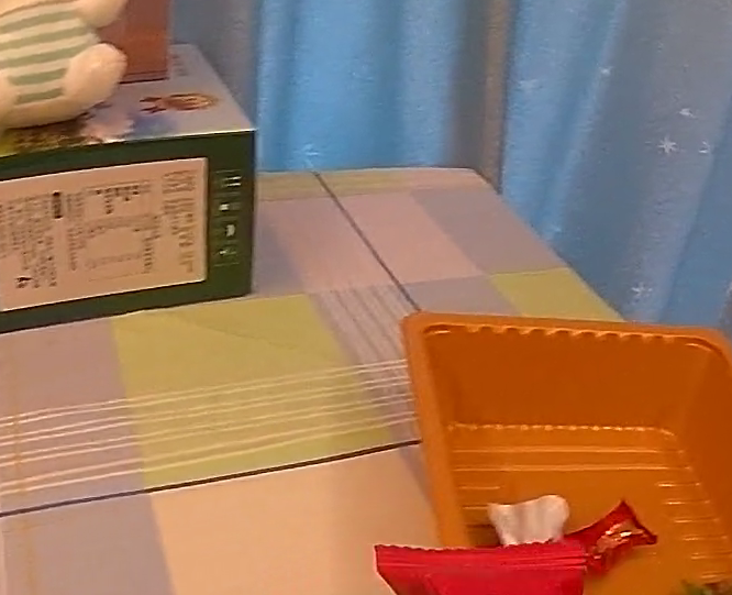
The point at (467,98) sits 84.3 cm from the camera.
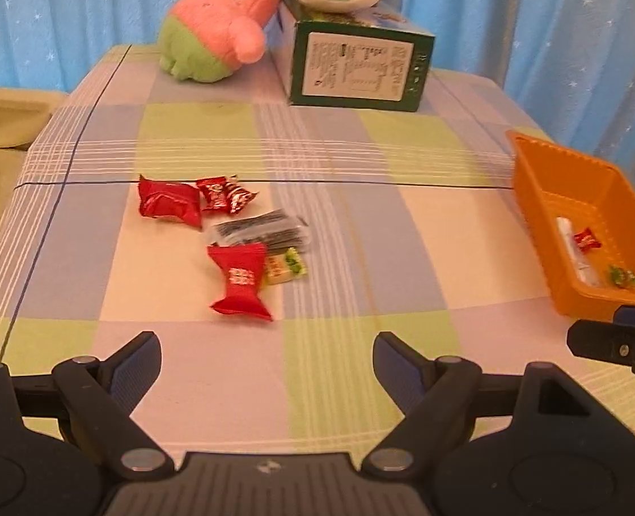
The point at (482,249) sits 43.2 cm from the camera.
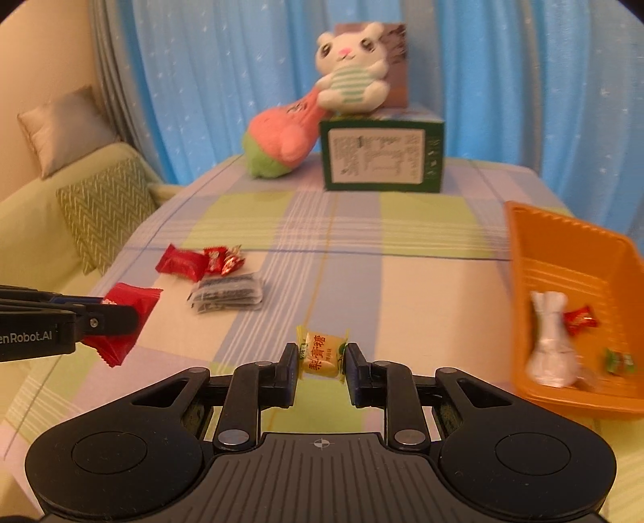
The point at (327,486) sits 4.3 cm from the camera.
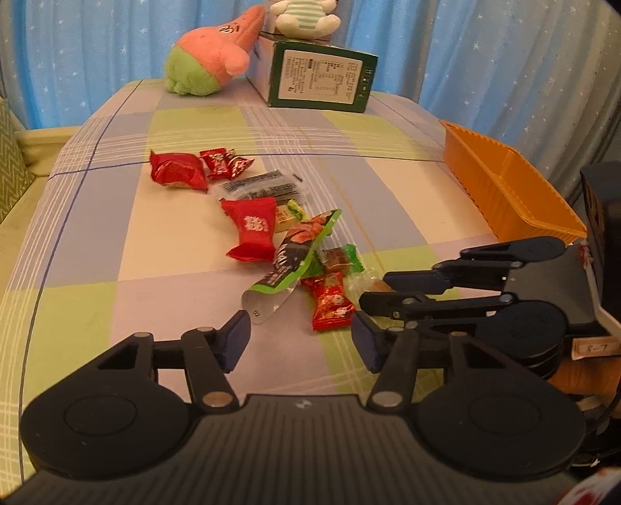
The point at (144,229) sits 23.2 cm from the camera.
